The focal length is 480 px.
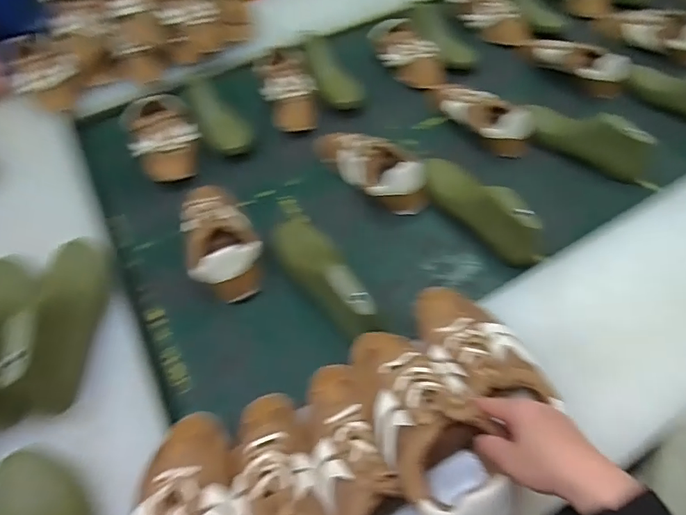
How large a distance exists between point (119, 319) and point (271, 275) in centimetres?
21.9

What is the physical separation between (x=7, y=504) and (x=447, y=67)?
3.298 feet

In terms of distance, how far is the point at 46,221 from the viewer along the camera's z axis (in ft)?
3.324

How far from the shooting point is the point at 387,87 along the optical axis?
1038mm

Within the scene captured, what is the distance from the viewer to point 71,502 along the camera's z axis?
48.1 cm

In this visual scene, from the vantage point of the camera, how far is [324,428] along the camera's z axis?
513 millimetres

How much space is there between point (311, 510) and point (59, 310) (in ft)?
1.317

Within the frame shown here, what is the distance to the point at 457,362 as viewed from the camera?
529 millimetres

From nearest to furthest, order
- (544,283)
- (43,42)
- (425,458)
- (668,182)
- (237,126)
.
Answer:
(425,458) < (544,283) < (668,182) < (237,126) < (43,42)

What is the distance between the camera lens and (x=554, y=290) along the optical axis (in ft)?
2.105

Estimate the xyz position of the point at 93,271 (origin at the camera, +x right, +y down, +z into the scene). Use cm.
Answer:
(-34.6, 1.9, 69.2)

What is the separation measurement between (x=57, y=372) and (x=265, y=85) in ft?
2.213

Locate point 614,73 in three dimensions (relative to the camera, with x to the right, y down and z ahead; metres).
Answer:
(0.552, -0.373, 0.924)

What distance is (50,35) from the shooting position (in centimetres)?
112.6

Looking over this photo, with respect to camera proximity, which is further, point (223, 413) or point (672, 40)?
point (672, 40)

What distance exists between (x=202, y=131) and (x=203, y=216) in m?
0.283

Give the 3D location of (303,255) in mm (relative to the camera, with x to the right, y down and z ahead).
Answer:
(-63, -4, 776)

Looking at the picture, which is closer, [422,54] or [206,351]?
[206,351]

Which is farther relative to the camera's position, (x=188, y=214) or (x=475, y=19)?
(x=475, y=19)

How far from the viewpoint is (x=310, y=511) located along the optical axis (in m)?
0.445

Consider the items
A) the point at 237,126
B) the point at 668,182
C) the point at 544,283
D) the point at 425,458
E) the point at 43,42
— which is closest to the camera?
the point at 425,458

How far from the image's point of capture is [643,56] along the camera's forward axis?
1.049 m

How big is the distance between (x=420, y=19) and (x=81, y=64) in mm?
773
